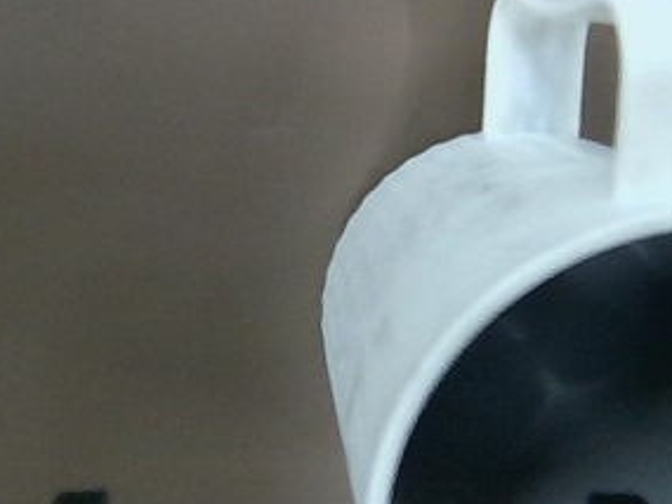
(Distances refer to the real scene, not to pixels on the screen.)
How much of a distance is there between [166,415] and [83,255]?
0.044m

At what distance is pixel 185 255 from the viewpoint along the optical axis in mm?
250

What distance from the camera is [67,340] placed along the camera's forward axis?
25.3 cm

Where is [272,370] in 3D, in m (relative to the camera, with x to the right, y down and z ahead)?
(-0.015, 0.028, 0.259)

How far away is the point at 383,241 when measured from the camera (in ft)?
0.711

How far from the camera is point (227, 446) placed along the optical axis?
0.263 metres

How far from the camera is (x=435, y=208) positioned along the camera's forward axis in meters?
0.209

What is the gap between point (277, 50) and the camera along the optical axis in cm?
24.0

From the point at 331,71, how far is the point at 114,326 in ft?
0.254

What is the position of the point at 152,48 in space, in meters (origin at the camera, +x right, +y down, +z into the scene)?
(-0.041, -0.045, 0.237)

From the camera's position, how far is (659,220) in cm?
17.2

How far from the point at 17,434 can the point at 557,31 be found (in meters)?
0.153

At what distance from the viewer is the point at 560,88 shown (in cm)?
22.8

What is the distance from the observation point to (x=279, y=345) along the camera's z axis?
0.845 ft

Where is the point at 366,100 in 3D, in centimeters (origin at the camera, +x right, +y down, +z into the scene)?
(0.7, -3.4, 24.5)

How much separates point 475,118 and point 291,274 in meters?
0.055

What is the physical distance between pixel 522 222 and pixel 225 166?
0.276 ft
